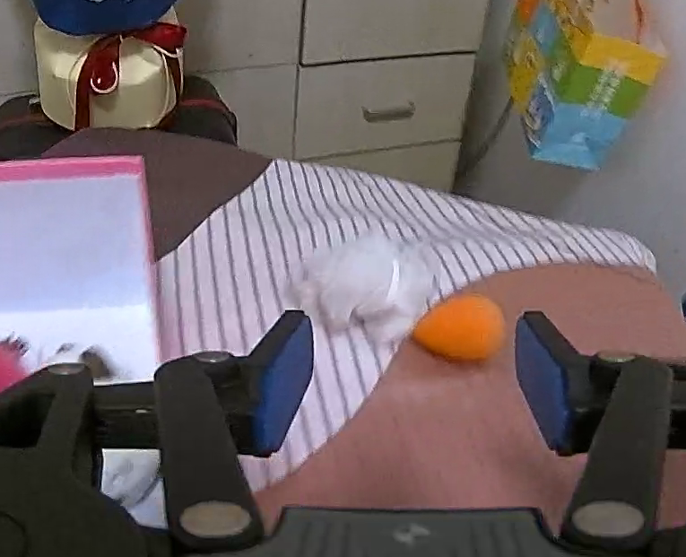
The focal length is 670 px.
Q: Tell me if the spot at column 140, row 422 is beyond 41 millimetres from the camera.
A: yes
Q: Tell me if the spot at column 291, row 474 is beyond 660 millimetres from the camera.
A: no
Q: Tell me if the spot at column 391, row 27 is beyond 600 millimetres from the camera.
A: yes
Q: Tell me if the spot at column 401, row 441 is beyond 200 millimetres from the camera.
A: yes
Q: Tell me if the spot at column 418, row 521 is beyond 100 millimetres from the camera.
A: no
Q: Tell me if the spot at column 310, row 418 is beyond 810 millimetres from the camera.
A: no
